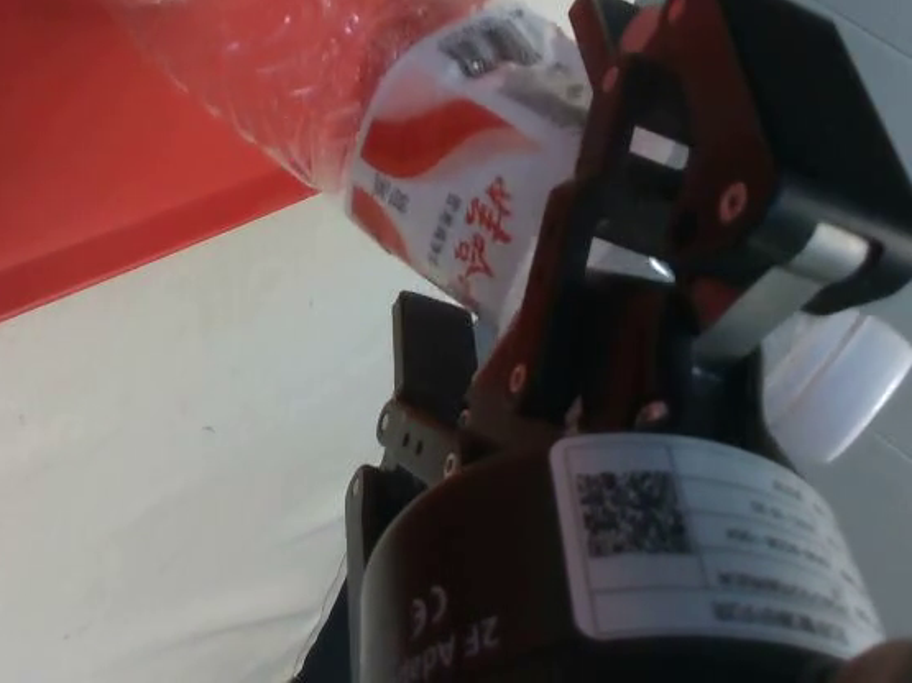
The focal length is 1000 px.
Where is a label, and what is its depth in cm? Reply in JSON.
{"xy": [472, 128], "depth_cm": 21.0}
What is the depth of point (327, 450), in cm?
72.2
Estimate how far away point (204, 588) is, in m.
0.718
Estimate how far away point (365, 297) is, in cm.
59.2
